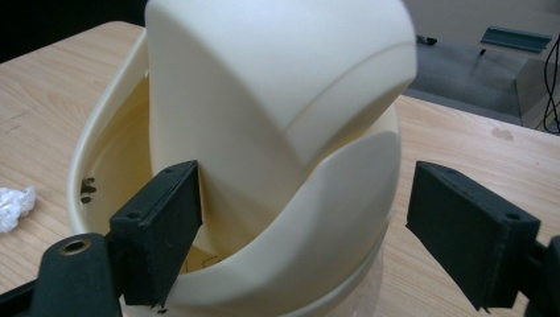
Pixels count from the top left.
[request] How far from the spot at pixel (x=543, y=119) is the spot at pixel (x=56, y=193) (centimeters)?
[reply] 157.4 centimeters
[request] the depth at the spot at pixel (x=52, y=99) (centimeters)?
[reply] 37.6 centimeters
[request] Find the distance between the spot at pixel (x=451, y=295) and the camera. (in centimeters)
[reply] 21.8 centimeters
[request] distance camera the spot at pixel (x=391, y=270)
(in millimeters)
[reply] 230 millimeters
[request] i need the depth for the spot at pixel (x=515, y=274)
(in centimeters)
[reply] 6.5 centimeters
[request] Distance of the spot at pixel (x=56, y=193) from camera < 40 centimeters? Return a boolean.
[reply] true
